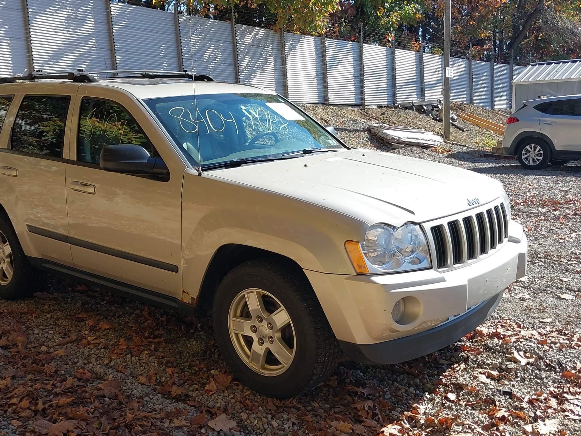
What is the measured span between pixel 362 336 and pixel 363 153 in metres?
1.92

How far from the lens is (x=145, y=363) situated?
4518 millimetres

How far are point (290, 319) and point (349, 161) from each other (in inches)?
56.7

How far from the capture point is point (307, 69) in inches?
924

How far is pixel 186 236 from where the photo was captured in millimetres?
4137

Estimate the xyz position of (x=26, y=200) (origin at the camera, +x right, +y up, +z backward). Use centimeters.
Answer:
(-216, 15, -519)

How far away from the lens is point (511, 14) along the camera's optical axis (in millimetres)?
38147

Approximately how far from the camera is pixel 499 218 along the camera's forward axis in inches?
175

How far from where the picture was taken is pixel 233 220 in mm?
3883

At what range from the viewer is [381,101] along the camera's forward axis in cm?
2761

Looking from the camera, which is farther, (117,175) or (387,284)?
(117,175)

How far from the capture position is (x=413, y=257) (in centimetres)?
367

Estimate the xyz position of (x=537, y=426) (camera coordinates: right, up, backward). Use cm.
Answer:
(141, -120, -381)

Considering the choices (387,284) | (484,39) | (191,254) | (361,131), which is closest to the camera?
(387,284)

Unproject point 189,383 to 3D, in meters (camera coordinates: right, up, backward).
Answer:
(-0.66, -1.09, -4.24)

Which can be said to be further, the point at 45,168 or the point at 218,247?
the point at 45,168

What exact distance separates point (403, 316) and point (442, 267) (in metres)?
0.41

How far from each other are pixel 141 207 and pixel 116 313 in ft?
4.80

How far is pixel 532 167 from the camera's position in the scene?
51.7 feet

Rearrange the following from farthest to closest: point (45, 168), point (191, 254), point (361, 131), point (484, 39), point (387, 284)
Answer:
point (484, 39) → point (361, 131) → point (45, 168) → point (191, 254) → point (387, 284)

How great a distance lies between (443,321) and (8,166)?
3.74 m

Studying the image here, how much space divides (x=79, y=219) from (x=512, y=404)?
323 cm
